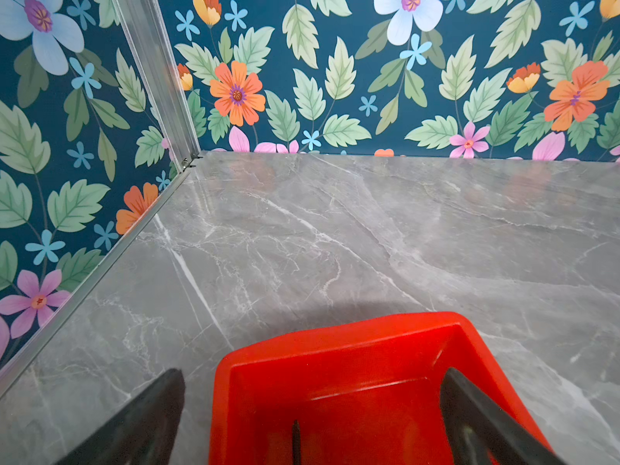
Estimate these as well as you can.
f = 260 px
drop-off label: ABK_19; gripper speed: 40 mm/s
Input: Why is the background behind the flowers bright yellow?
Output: It isn't yellow; it's dark blue.
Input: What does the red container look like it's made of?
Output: It looks like plastic.
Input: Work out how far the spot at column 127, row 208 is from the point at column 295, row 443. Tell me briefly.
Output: Close to 36 cm.
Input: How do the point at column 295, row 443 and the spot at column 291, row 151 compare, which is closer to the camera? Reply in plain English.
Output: The point at column 295, row 443, by the look of it.
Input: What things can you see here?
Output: I can see a red tray with a thin dark object in it, a grey marbled surface, floral-patterned panels, metal edging and two dark gripper fingers.
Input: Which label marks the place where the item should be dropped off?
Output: The drop-off label is ABK_19.
